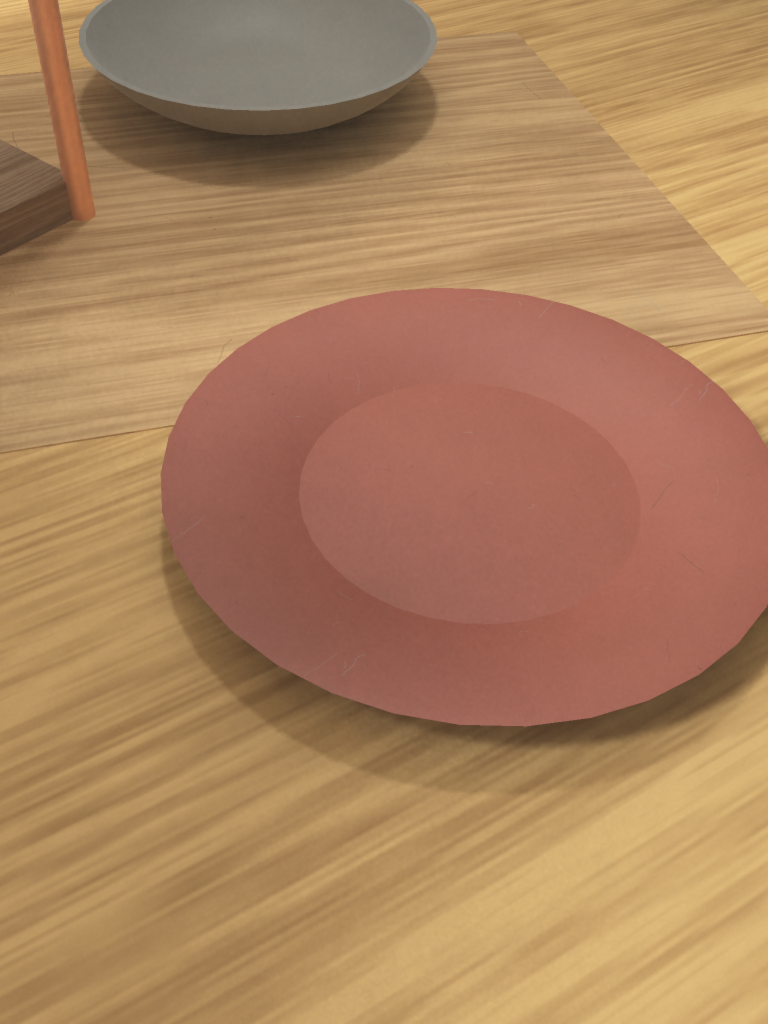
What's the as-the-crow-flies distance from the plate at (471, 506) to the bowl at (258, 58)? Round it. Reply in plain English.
Around 31 cm.
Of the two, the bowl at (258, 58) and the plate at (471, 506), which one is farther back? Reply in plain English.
The bowl is the more distant one.
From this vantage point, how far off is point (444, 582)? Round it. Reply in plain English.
It's roughly 29 cm from the lens.
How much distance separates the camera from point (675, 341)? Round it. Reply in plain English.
Around 38 cm.
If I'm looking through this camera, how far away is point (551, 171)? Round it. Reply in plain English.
46 cm, roughly.
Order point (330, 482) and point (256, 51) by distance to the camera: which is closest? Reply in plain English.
Point (330, 482) is nearer.
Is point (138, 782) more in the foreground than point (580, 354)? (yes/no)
yes
